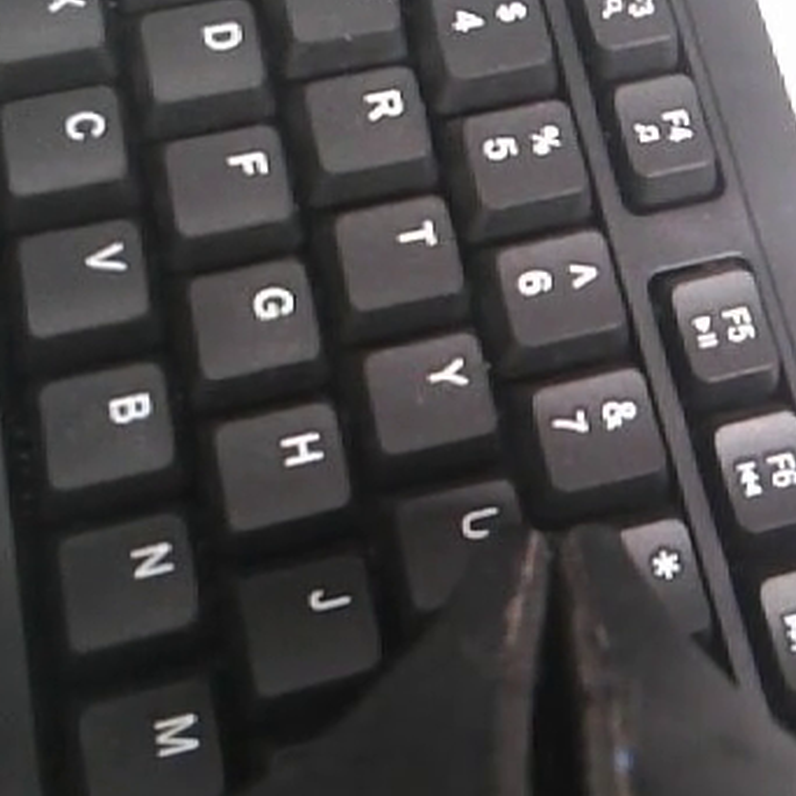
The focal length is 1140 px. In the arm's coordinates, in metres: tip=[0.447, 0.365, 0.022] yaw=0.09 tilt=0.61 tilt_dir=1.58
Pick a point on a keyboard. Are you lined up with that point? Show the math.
Keyboard: at (303, 219)
Going straight down, the gripper lands at: (540, 668)
Offset right in the picture ≈ -0.031 m
Offset up in the picture ≈ 0.055 m
Picture right, in the arm's axes = (cos(yaw), sin(yaw)) = (cos(0.09), sin(0.09)) = (0.996, 0.090)
Picture up, in the arm's axes = (-sin(yaw), cos(yaw)) = (-0.090, 0.996)
Move = offset right × picture right + offset up × picture up = -0.031 × (0.996, 0.090) + 0.055 × (-0.090, 0.996) = (-0.036, 0.052) m
Target = tip + move = (0.447, 0.365) + (-0.036, 0.052) = (0.411, 0.417) m
Distance to move = √((-0.036)² + 0.052²) = 0.063 m
Lined up (within 0.02 m)? 0.063 ≥ 0.02, so no
